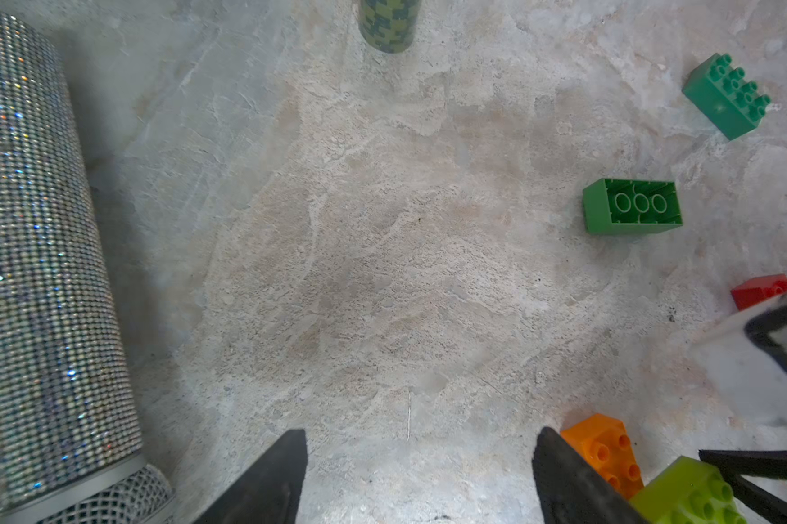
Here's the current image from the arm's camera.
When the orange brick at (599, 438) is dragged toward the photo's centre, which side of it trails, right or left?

right

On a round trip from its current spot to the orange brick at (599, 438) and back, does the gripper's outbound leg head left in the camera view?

no

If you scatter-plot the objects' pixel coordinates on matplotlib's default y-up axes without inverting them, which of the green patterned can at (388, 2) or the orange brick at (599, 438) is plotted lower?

the green patterned can

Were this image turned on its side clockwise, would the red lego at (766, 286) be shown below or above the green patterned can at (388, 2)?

below

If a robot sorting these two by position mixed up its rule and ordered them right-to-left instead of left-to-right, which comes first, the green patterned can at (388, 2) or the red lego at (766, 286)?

the red lego

